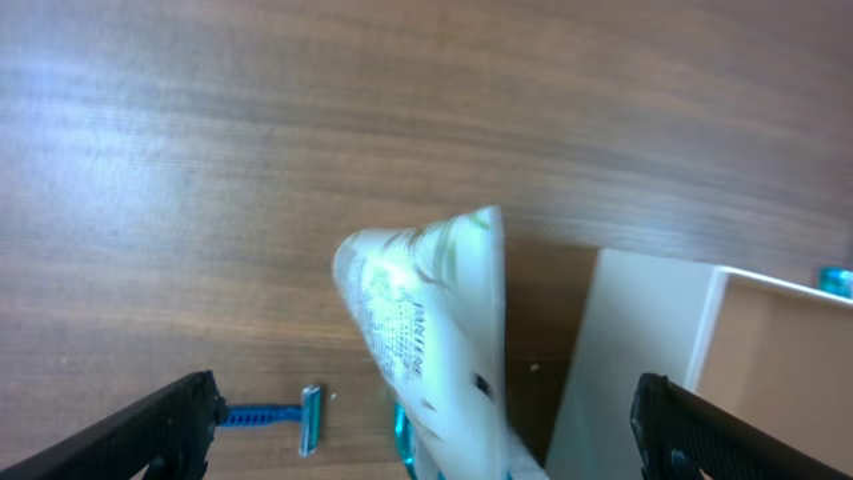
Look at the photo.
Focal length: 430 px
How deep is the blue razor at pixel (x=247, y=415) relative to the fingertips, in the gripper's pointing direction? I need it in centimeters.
~12.8 cm
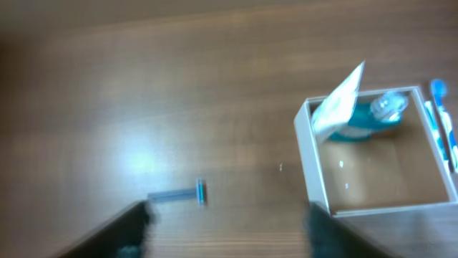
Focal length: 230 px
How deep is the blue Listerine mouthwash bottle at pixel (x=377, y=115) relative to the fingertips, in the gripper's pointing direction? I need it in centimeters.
~23.0 cm
